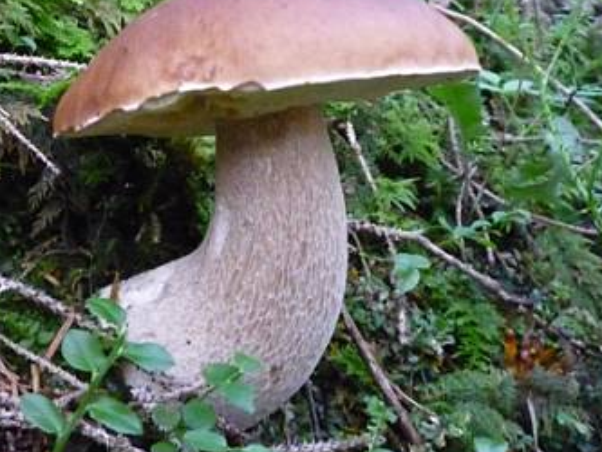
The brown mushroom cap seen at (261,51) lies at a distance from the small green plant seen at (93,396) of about 10.7 cm.
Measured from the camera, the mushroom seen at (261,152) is 39.2 cm away.
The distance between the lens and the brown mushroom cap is 33.4 cm.
